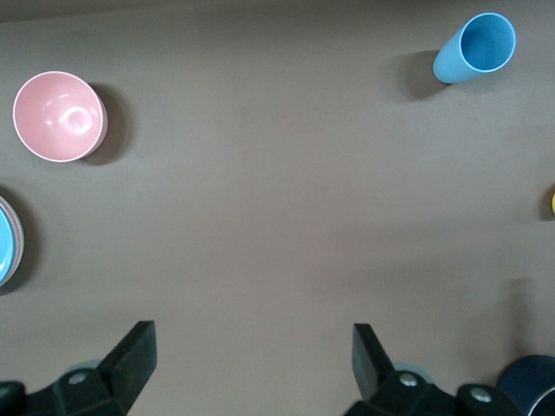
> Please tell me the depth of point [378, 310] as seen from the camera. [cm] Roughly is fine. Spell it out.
Fifty-nine centimetres.
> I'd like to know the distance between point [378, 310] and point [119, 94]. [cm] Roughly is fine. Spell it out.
Fifty-eight centimetres.
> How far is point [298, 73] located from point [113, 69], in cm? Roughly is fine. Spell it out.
Thirty-one centimetres.
